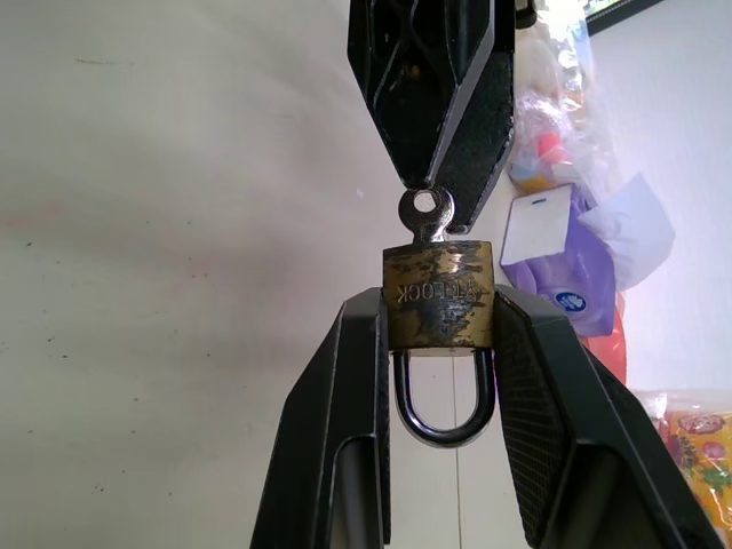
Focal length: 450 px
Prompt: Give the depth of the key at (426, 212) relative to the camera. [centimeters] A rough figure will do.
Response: The key at (426, 212) sits about 10cm away.

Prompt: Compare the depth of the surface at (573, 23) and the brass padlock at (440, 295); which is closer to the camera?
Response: The brass padlock at (440, 295) sits closer.

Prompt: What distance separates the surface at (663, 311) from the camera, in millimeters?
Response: It's roughly 560mm from the lens.

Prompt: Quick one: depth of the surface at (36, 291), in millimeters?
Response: The surface at (36, 291) sits about 120mm away.

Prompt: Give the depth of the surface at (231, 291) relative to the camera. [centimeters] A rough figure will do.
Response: That's 17cm.

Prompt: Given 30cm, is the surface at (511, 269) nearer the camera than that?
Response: no

